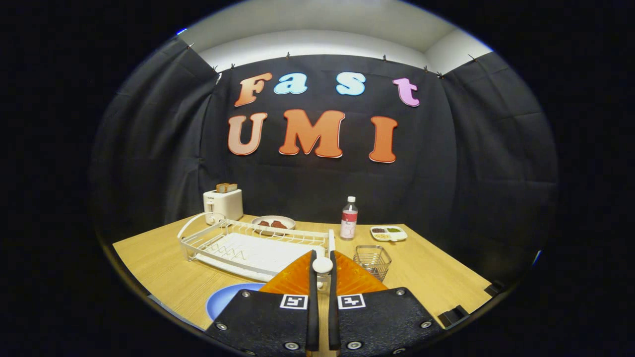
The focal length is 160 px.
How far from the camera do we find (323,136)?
849 mm

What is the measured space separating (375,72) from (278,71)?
66.0cm

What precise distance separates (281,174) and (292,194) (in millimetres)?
145

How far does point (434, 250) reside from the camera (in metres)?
0.434

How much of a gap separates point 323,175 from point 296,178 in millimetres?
151

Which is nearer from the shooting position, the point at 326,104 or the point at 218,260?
the point at 218,260

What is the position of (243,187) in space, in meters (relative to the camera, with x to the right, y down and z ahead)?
(-0.485, 0.018, 0.916)

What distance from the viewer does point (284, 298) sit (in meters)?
0.064

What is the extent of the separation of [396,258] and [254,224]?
0.482 metres

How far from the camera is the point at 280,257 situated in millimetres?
415

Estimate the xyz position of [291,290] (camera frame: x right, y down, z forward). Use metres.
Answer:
(-0.019, 0.074, 0.079)

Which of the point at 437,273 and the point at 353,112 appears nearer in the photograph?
the point at 437,273

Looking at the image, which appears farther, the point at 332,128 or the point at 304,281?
the point at 332,128

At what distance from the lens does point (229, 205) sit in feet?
2.087

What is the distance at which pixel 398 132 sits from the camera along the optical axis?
31.87 inches

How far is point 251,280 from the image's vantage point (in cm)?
28.3

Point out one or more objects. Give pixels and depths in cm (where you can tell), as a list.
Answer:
- small snack tray [388,233]: 62.9 cm
- blue plate [220,301]
- bottle [349,218]: 58.5 cm
- spoon [322,265]: 10.8 cm
- wooden table [158,267]
- wire basket [373,260]

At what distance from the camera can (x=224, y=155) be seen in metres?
0.912
